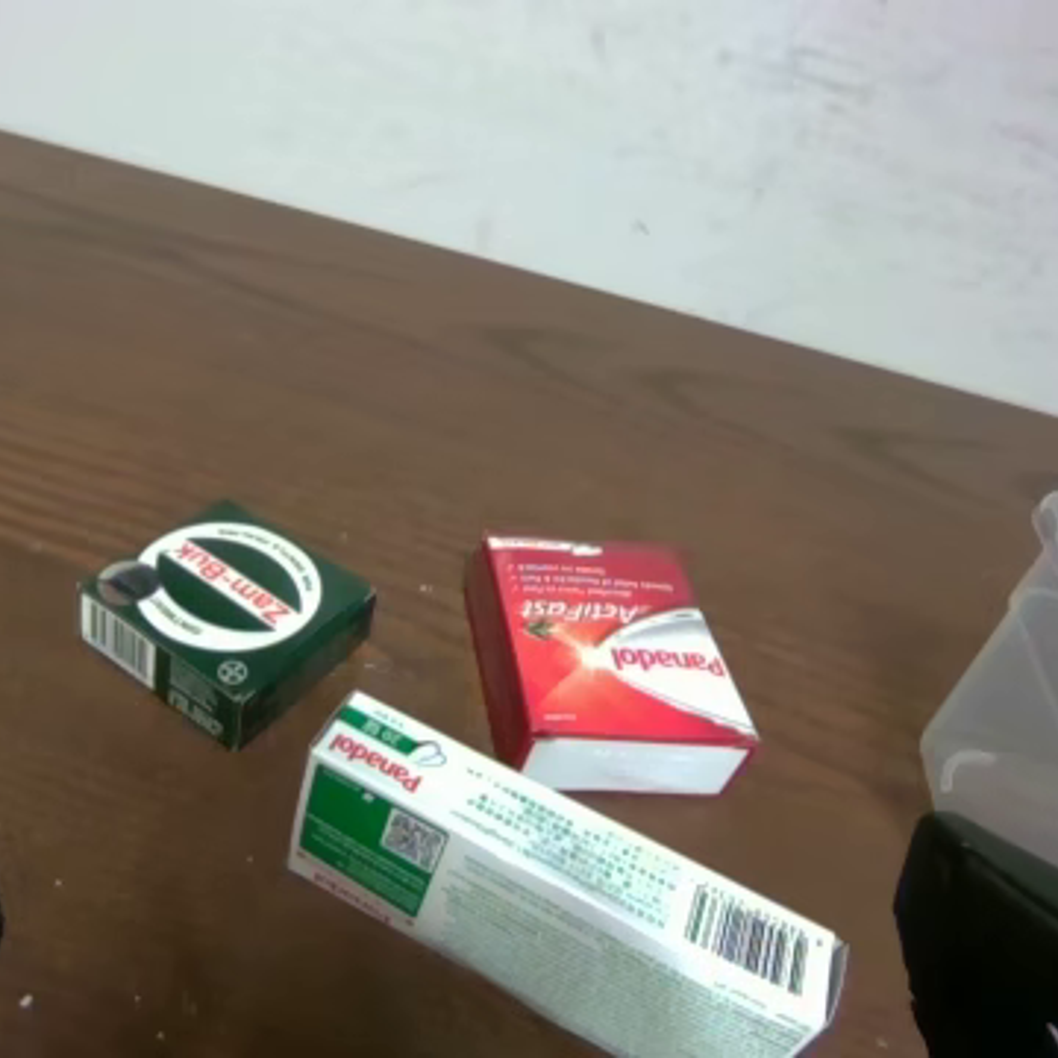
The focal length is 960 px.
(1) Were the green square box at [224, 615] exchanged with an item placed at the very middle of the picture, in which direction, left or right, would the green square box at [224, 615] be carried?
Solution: Right.
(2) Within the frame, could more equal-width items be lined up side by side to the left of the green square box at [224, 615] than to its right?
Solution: No.
